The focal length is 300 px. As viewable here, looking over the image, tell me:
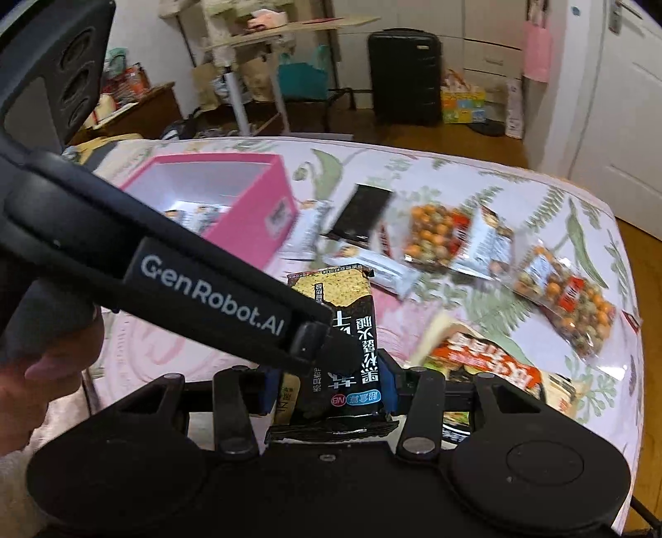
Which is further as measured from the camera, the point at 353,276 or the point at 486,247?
the point at 486,247

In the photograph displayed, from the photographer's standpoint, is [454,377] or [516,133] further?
[516,133]

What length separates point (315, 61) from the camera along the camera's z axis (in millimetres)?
1305

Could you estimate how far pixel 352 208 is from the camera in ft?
1.370

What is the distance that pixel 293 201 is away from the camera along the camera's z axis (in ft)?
1.353

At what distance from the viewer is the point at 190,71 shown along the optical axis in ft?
4.999

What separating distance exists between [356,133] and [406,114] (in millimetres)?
300

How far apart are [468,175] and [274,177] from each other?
0.318 meters

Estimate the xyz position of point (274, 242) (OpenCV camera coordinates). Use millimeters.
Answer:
(-68, -59, 396)

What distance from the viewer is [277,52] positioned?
1295mm

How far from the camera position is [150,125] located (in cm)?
113.5

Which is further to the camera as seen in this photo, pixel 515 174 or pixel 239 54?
pixel 239 54

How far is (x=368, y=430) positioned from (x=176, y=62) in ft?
7.215

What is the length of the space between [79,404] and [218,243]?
0.296 meters

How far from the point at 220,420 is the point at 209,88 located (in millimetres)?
2097

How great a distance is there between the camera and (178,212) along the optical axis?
482 mm

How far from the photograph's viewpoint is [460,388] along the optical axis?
8.7 centimetres

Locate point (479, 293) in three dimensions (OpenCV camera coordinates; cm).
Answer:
(17.3, 0.6, 32.0)

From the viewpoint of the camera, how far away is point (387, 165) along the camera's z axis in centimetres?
49.5

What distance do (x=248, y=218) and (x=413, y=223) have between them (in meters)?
0.201

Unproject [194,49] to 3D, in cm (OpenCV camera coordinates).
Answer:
(-86.5, -156.1, 142.8)

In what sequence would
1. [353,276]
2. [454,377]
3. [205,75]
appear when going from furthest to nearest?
[205,75] → [454,377] → [353,276]

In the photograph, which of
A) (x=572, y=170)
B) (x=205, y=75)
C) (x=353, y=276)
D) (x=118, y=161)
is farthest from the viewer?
(x=205, y=75)
